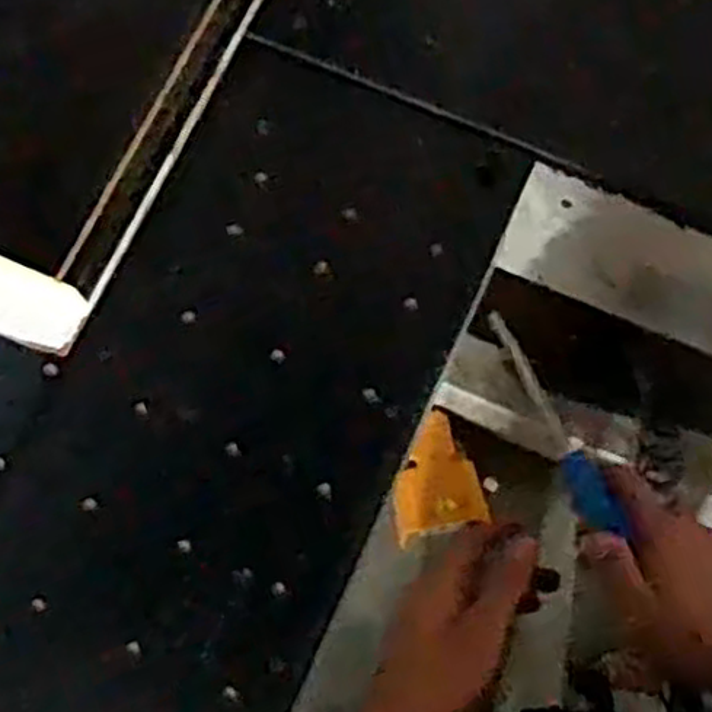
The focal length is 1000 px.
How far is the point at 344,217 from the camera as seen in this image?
812mm

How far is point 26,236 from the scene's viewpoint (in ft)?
3.17

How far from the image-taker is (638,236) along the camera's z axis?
2.984 feet

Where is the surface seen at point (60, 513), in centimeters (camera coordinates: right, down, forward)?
(-21.6, 11.6, 73.5)

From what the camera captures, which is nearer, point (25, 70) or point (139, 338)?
point (139, 338)

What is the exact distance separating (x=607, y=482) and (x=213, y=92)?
991 millimetres

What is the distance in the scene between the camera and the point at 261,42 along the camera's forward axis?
857mm

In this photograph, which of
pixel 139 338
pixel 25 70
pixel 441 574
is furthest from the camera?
pixel 25 70

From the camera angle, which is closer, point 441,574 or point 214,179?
point 441,574

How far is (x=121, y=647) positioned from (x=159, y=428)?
0.531ft

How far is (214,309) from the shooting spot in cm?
78.8

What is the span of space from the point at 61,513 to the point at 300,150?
34.1 cm

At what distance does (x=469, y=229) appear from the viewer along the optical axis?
79.9cm

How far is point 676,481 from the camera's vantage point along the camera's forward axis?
1.54 m

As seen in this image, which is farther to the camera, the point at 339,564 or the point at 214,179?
the point at 214,179

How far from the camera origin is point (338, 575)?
2.372 feet

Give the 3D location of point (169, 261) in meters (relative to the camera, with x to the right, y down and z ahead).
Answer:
(-0.145, -0.073, 0.798)

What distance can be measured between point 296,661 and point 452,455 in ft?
3.09

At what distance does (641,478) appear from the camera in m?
1.56

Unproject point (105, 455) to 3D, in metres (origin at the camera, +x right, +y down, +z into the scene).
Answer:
(-0.186, 0.075, 0.750)

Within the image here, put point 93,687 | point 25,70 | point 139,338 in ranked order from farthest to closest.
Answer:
point 25,70 → point 139,338 → point 93,687

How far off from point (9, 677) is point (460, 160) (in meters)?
0.52

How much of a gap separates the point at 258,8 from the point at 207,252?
0.715 ft
